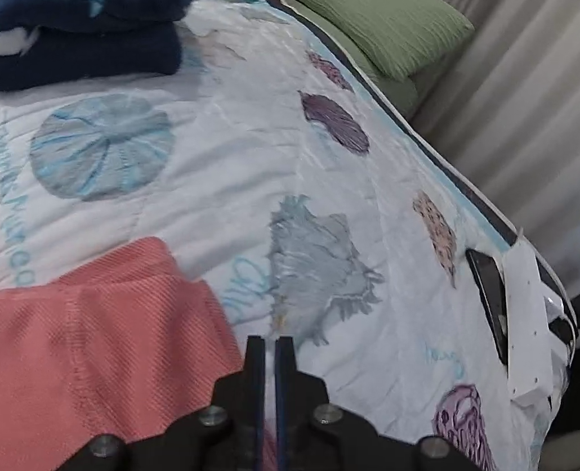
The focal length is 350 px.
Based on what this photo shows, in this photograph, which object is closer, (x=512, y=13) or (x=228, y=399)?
(x=228, y=399)

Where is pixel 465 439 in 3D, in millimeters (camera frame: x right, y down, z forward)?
(129, 142, 192)

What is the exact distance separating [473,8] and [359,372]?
100.9cm

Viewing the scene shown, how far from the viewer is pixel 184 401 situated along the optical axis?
4.35 inches

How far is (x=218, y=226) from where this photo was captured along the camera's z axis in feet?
0.665

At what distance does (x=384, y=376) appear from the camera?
0.627 ft

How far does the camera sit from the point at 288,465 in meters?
0.064

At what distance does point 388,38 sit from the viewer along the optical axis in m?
0.699

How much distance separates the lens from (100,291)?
128 millimetres

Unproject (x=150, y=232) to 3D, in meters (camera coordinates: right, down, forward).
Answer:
(-0.078, -0.003, 0.182)

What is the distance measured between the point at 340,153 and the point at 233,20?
311 mm

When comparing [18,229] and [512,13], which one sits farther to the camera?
[512,13]

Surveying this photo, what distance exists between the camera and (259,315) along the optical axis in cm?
17.9

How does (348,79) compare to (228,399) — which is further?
(348,79)

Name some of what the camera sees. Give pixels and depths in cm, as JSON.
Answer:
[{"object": "dark phone", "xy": [486, 295], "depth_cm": 35.7}, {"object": "white quilt", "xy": [193, 142], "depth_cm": 24.0}]

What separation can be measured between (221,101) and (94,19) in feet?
0.455

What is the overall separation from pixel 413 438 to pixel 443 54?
0.846 m

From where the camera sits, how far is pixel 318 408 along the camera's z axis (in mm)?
80
